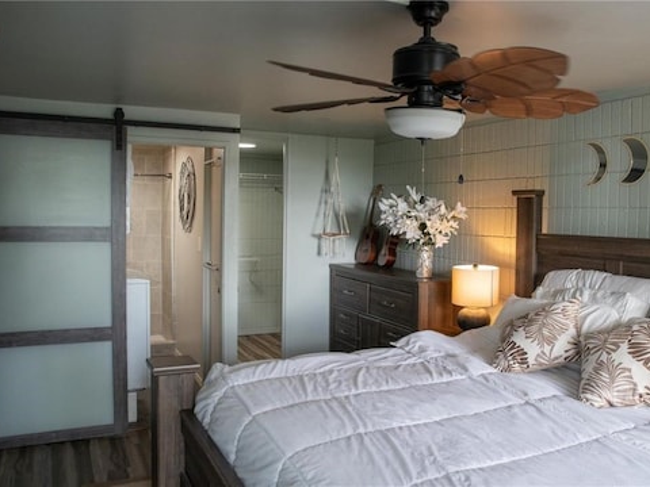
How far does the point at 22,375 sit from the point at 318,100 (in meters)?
2.66

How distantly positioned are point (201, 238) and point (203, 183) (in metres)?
0.51

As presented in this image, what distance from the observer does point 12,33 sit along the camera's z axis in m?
2.55

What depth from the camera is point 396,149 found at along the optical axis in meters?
5.59

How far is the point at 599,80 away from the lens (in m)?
3.10

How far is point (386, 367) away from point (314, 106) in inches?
49.3

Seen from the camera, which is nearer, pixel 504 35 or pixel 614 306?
pixel 504 35

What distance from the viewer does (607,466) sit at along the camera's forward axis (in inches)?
68.0

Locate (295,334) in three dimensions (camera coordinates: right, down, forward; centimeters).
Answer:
(-27, 86, 567)

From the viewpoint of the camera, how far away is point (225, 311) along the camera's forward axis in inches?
191

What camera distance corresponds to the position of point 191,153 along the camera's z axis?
5.85 meters

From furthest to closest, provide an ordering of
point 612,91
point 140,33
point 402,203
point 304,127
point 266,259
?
point 266,259, point 304,127, point 402,203, point 612,91, point 140,33

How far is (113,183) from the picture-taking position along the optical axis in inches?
165

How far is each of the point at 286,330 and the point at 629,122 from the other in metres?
3.48

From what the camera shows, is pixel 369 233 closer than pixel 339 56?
No

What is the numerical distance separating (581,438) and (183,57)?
2.38m

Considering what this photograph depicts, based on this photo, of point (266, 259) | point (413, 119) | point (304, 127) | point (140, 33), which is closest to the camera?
point (413, 119)

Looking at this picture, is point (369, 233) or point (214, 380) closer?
point (214, 380)

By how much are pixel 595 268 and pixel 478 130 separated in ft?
5.12

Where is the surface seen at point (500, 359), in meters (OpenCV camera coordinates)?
(0.83, 0.55, 2.77)

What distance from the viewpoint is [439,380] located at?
260 centimetres

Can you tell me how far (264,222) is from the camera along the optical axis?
7.32 m

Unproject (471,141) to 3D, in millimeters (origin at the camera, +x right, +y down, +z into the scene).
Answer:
(1134, -789, 4546)
